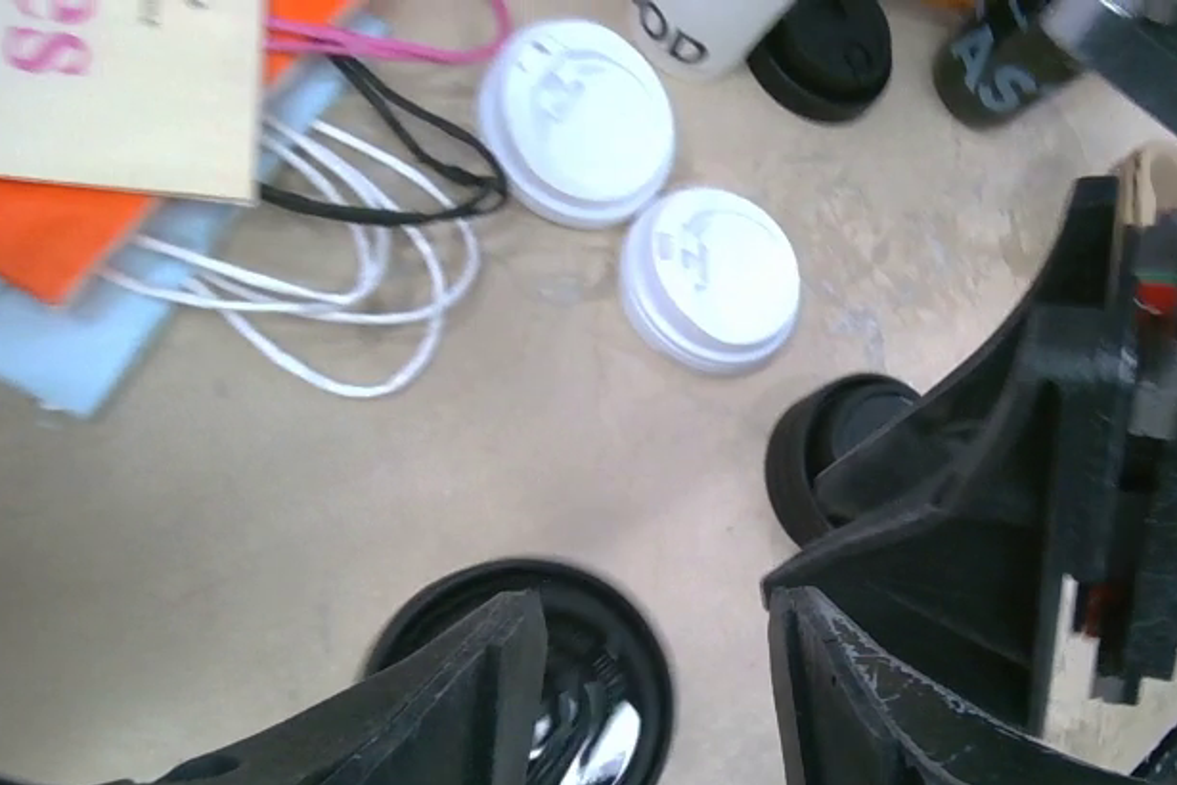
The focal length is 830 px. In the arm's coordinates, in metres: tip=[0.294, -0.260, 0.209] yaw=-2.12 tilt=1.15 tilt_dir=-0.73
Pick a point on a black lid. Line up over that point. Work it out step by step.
Black lid: pixel (823, 58)
Where the gripper would land: (492, 662)
Gap right in the image ≈ 0.140 m
Gap up in the image ≈ 0.310 m
Image right, in the arm's axes = (cos(yaw), sin(yaw)) = (cos(-2.12), sin(-2.12)) = (-0.522, -0.853)
Image up, in the arm's axes = (-sin(yaw), cos(yaw)) = (0.853, -0.522)
Move = gap right × image right + gap up × image up = 0.140 × (-0.522, -0.853) + 0.310 × (0.853, -0.522) = (0.191, -0.281) m
Target = tip + move = (0.294, -0.260) + (0.191, -0.281) = (0.485, -0.541) m
Length of the move = √(0.191² + (-0.281)²) = 0.340 m
Lined up already (within 0.02 m)? 0.340 ≥ 0.02, so no
